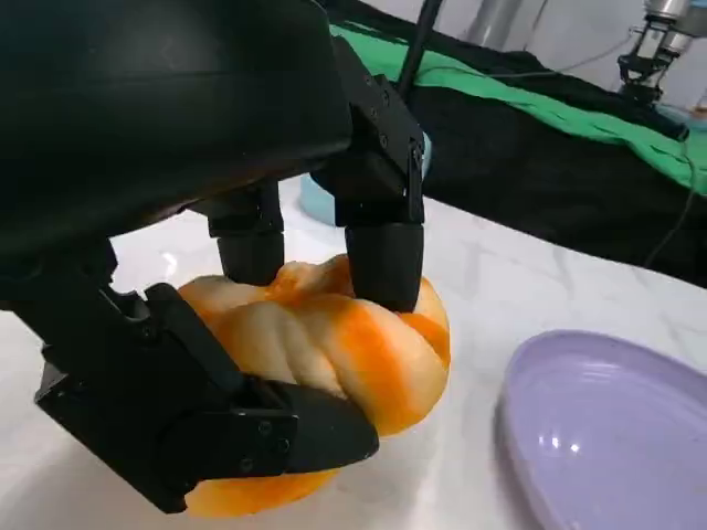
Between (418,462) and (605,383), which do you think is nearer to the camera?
(418,462)

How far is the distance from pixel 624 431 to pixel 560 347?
0.188ft

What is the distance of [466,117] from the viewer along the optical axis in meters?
0.68

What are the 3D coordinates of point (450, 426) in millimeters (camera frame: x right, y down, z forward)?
(46, 82, 222)

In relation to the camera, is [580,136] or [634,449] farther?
[580,136]

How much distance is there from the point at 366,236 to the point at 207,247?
0.20 meters

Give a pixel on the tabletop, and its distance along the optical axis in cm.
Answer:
[497,287], 36.6 cm

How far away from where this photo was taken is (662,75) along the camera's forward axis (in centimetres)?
102.4

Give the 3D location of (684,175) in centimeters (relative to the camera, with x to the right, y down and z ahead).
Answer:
(45.5, -12.9, 60.2)

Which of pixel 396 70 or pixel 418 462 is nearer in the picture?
pixel 418 462

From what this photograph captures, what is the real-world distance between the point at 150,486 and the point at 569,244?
0.71 metres

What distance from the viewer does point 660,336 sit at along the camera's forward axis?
366mm

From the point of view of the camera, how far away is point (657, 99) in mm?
1184

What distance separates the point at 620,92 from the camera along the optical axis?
103.0cm

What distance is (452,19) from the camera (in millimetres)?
1682

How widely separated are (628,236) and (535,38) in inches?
58.12

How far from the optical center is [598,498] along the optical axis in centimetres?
20.4

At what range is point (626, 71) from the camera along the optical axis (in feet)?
3.21
